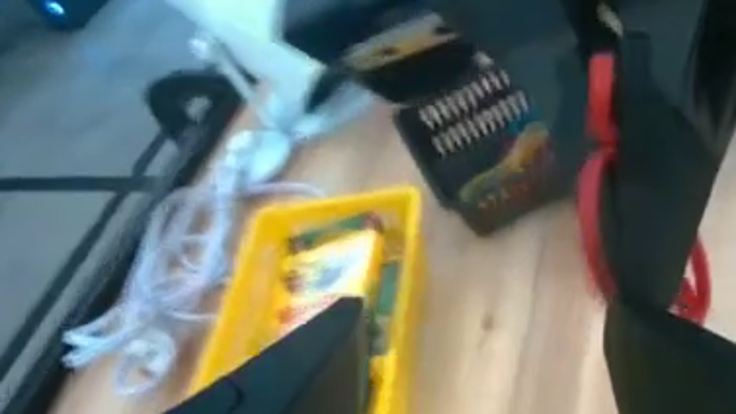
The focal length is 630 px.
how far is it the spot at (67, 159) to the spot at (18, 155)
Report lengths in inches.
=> 12.9 inches
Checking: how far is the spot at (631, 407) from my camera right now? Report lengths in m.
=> 0.091 meters
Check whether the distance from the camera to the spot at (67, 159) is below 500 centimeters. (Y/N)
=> Y
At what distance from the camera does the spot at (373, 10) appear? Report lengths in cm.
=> 17.3 centimeters
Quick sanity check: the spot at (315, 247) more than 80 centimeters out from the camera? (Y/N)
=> N
